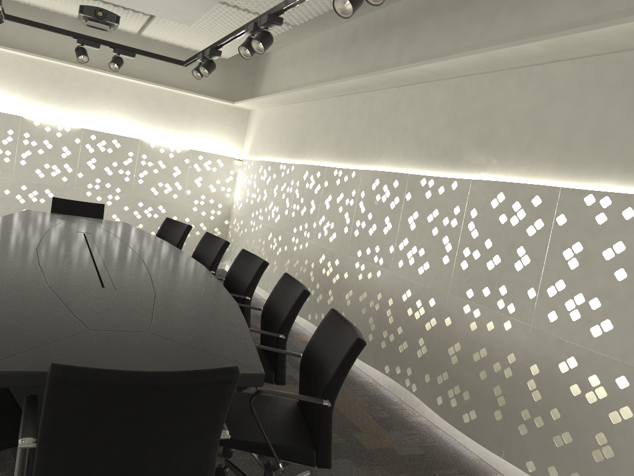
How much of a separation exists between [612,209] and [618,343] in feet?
1.79

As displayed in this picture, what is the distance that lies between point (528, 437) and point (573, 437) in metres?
0.24

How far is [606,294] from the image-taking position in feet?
7.31

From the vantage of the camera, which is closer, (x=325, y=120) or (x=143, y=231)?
(x=143, y=231)

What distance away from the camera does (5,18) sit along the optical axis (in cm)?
421

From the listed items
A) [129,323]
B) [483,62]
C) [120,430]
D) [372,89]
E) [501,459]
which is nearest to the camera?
[120,430]

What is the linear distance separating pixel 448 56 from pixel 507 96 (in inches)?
15.2

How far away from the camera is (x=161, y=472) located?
129 centimetres

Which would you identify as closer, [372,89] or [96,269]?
[96,269]

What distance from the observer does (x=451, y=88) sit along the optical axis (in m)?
3.38

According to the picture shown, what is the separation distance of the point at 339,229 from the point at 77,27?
12.7 ft

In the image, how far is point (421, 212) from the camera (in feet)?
11.2

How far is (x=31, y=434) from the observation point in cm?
123

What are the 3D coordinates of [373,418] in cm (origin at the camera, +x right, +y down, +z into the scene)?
(32, 101, 308)

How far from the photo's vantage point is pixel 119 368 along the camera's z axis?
56.2 inches

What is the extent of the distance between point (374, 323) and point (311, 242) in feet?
4.05

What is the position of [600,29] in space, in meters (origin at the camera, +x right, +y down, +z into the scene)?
(1.12, -0.82, 2.17)

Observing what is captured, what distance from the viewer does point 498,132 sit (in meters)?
2.98

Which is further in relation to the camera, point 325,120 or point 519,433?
point 325,120

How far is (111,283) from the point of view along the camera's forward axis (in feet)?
7.69

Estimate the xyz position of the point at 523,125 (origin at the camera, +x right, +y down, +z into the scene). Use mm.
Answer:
(1065, -579, 2831)

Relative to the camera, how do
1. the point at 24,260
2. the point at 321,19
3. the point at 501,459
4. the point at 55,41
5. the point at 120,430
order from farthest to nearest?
the point at 55,41
the point at 321,19
the point at 501,459
the point at 24,260
the point at 120,430

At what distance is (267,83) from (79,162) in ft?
7.44
